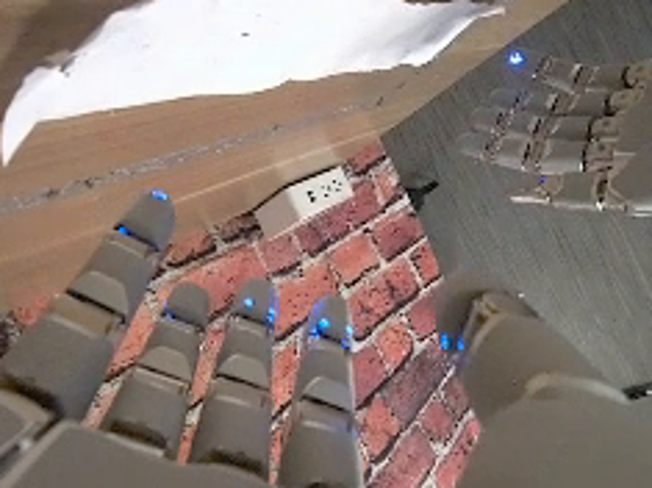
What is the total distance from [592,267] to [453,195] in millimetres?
476

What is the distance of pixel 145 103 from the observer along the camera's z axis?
0.299 meters

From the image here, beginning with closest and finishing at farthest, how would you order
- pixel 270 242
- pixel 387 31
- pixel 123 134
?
pixel 123 134
pixel 387 31
pixel 270 242

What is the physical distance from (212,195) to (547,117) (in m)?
0.296

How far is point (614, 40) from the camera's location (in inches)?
69.16

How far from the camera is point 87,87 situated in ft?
0.814

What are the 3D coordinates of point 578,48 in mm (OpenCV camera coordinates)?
(677, -478, 1786)

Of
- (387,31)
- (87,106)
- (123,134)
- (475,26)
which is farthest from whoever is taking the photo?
(475,26)

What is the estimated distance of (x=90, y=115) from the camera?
0.274 meters

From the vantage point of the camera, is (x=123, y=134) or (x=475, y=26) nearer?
(x=123, y=134)

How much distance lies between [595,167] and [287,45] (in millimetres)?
221

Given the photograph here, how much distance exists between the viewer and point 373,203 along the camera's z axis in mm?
1020

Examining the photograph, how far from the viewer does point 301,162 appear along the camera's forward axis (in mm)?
699

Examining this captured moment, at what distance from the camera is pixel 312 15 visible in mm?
320

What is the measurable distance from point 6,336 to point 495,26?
0.535 m

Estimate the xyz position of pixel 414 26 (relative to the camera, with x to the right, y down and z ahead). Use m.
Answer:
(0.060, -0.137, 0.451)

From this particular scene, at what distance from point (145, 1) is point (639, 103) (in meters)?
0.328

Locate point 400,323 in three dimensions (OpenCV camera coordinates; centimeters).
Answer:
(11.6, 12.0, 98.4)

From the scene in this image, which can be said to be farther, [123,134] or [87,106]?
[123,134]

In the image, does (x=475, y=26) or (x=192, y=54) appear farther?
(x=475, y=26)

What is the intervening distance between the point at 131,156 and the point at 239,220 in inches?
18.74

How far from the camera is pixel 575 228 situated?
6.443 feet

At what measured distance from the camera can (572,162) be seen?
437 millimetres
